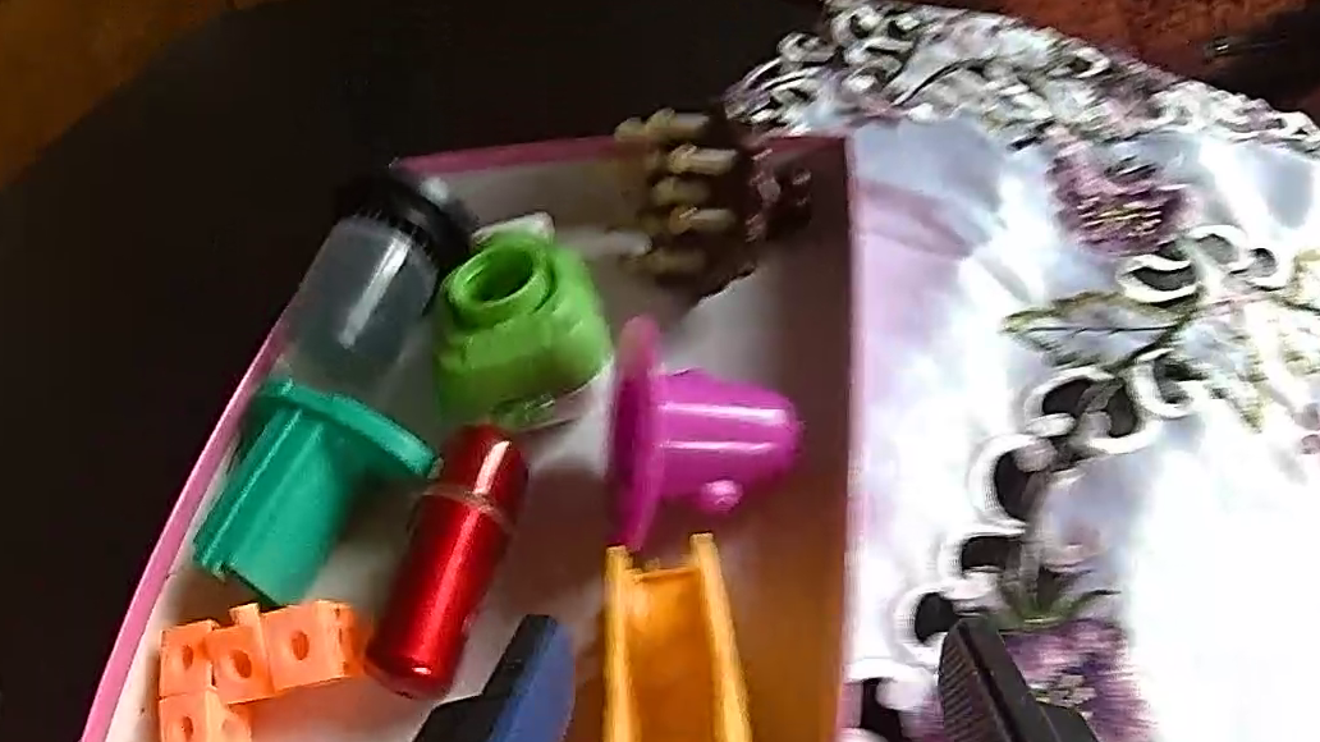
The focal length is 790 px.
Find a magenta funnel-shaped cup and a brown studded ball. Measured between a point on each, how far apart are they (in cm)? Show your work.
Magenta funnel-shaped cup: pixel (697, 439), depth ≈ 17.9 cm
Brown studded ball: pixel (710, 209), depth ≈ 22.5 cm
Offset across the image ≈ 6.7 cm
Depth offset = 22.5 - 17.9 = 4.6 cm
Distance = sqrt(offset across the image^2 + depth offset^2) = sqrt(6.7^2 + 4.6^2) = 8.1 cm
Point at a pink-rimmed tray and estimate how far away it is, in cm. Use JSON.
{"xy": [122, 682], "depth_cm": 15.4}
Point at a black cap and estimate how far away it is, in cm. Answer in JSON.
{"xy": [415, 216], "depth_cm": 23.5}
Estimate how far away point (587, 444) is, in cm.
22.3
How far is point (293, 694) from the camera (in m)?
0.18
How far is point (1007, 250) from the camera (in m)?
0.27
